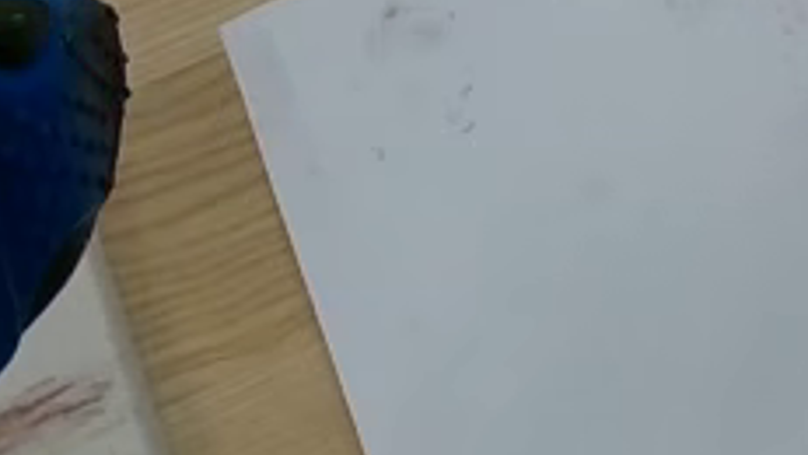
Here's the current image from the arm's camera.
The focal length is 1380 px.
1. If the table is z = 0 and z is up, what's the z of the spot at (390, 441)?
Around 0.000 m
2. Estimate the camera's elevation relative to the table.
Around 0.294 m
